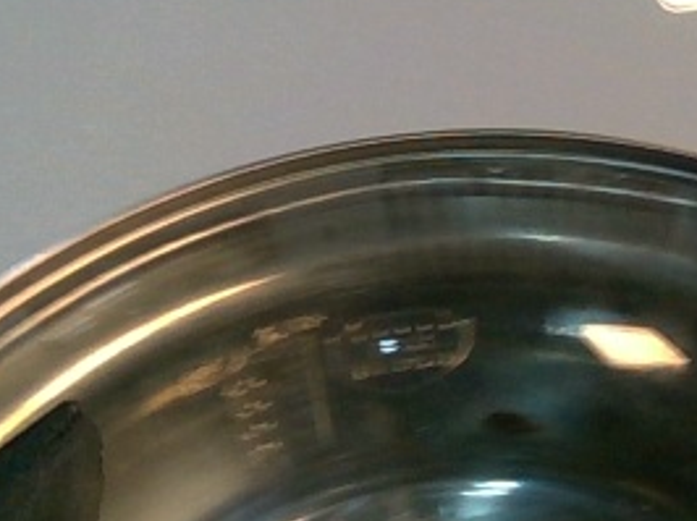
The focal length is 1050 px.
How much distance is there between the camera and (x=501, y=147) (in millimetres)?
196

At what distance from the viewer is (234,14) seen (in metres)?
0.45

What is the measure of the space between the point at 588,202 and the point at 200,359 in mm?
77

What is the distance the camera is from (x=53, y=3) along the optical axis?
0.46m

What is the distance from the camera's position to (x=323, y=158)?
0.20 m

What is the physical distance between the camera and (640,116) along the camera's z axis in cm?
39.5

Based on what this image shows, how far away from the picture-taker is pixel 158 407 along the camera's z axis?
0.632 ft

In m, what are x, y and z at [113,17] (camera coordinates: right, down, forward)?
(-0.100, -0.104, 0.452)

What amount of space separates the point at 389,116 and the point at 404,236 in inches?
8.42

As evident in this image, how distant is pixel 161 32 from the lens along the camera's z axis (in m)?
0.44

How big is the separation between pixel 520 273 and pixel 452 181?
0.02 m

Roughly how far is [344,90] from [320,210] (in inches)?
9.03

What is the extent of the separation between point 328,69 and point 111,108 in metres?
0.09

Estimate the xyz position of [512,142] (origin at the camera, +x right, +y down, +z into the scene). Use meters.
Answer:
(0.031, -0.022, 0.195)

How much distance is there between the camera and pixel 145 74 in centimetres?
42.9

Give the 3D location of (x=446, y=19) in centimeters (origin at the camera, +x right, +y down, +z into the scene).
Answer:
(4.2, -10.2, 43.8)

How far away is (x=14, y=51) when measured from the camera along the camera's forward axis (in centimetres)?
44.3
